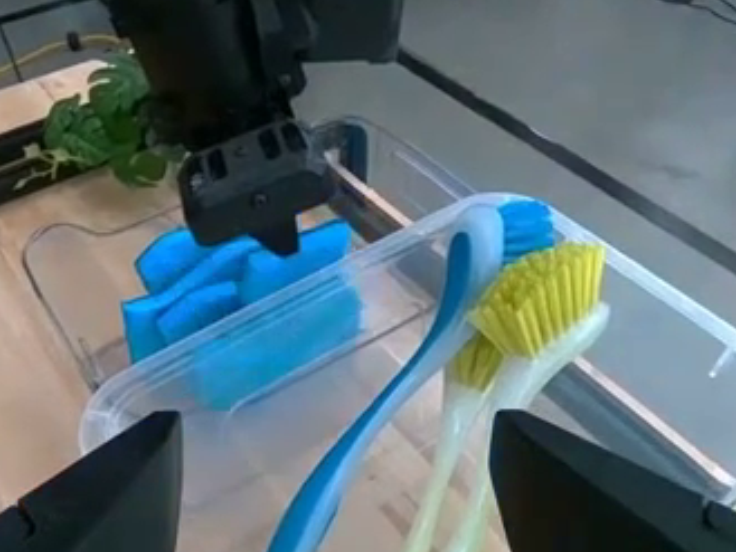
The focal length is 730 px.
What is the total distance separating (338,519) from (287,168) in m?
0.23

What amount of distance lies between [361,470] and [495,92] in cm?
213.6

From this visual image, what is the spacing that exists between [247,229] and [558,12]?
2.84 metres

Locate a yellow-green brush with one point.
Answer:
[448, 425]

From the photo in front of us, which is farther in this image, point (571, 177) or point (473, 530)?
point (571, 177)

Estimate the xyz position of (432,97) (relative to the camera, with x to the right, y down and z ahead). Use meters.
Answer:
(0.196, -0.566, 2.376)

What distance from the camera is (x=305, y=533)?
1.089 feet

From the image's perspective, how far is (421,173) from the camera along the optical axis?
0.49m

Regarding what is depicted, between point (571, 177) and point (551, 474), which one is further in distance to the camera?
point (571, 177)

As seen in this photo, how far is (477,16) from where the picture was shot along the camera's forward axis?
9.133 ft

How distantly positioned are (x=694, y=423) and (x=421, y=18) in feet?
8.55

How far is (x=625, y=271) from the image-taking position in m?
0.35

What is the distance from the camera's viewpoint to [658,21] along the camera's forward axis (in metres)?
2.81

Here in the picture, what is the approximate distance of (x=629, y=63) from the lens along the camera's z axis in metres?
2.58

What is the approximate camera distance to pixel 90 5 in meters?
2.73

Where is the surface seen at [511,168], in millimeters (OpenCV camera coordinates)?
(396, -301, 2132)

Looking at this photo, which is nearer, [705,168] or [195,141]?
[195,141]

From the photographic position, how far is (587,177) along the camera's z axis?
211.3cm
